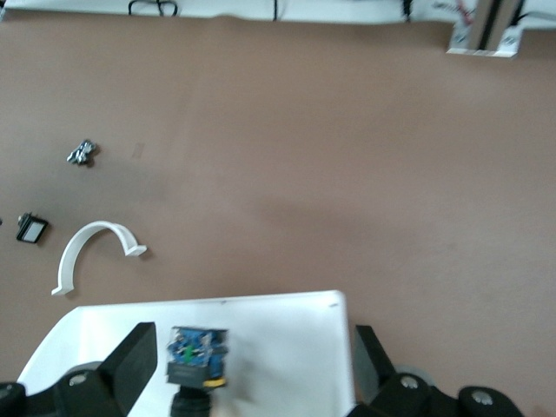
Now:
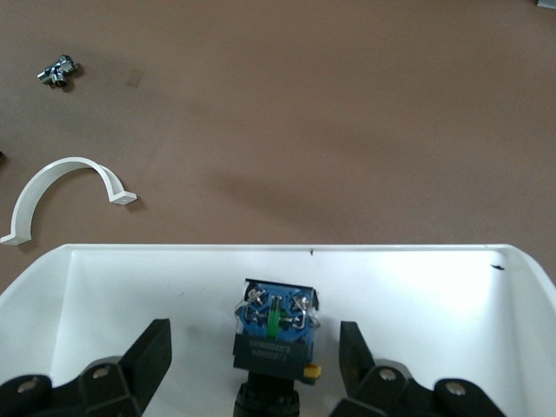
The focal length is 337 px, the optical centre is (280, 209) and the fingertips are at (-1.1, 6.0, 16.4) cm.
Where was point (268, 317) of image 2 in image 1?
[185, 350]
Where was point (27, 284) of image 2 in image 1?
[56, 339]
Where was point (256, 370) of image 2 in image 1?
[182, 384]
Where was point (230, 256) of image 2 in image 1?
[176, 308]
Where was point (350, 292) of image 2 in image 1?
[247, 327]
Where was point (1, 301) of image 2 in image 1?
[38, 351]
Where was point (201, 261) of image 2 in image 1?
[159, 314]
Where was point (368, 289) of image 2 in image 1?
[258, 325]
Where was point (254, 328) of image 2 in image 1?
[177, 358]
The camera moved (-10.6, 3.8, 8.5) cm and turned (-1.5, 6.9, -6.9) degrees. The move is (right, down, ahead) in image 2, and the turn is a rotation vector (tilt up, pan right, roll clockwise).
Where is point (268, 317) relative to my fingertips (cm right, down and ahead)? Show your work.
Match in image 1: (185, 350)
Lens distortion: small
With the camera's turn undone = (185, 350) rotated by (1.5, -6.9, 6.9) degrees = (124, 331)
Shift in x = 124 − 268 = -144 px
Pixels from centre = 124 − 280 = -156 px
Depth = (focal length × move right − pixels from centre × move ahead) / shift = (337 × (-10.6) − (-156) × 8.5) / (-144) = (-3572.2 − (-1326)) / (-144) = -2246.2 / (-144) = 15.6 cm
Right of the camera = (x − centre x) × depth / focal length = (268 − 280) × 15.6 / 337 = -0.6 cm
Down from the camera = (y − centre y) × depth / focal length = (317 − 209) × 15.6 / 337 = 5.0 cm
From the fingertips = (right, down, depth) − fingertips = (-0.6, 5.0, 15.6) − (-1.1, 6.0, 16.4) = (0.5, -1.0, -0.8) cm
Between the fingers? maybe
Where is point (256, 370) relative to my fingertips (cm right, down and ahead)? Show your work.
Match in image 1: (182, 384)
Lens distortion: small
With the camera's turn undone = (182, 384) rotated by (1.5, -6.9, 6.9) degrees = (117, 365)
Shift in x = 117 − 256 = -139 px
Pixels from centre = 117 − 280 = -163 px
Depth = (focal length × move right − pixels from centre × move ahead) / shift = (337 × (-10.6) − (-163) × 8.5) / (-139) = (-3572.2 − (-1385.5)) / (-139) = -2186.7 / (-139) = 15.7 cm
Right of the camera = (x − centre x) × depth / focal length = (256 − 280) × 15.7 / 337 = -1.1 cm
Down from the camera = (y − centre y) × depth / focal length = (370 − 209) × 15.7 / 337 = 7.5 cm
From the fingertips = (right, down, depth) − fingertips = (-1.1, 7.5, 15.7) − (-1.1, 6.0, 16.4) = (0.0, 1.5, -0.7) cm
Between the fingers? maybe
